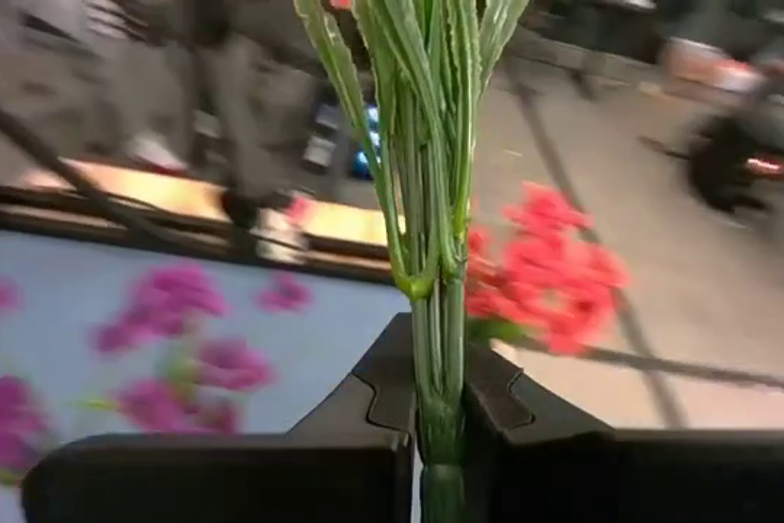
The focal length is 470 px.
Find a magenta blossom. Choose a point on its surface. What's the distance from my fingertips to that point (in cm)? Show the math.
Where the fingertips would meet: at (429, 337), depth: about 10.9 cm
Magenta blossom: at (235, 369), depth: about 57.8 cm
Ahead = object depth - fingertip depth = 57.8 - 10.9 = 46.9 cm
Right of the fingertips: about -19.2 cm
Down from the fingertips: about 12.0 cm
Distance = sqrt(ahead^2 + right^2 + down^2) = sqrt(46.9^2 + (-19.2)^2 + 12.0^2) = 52.1 cm
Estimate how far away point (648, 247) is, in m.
2.59
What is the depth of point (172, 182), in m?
0.80
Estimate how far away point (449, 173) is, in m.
0.08
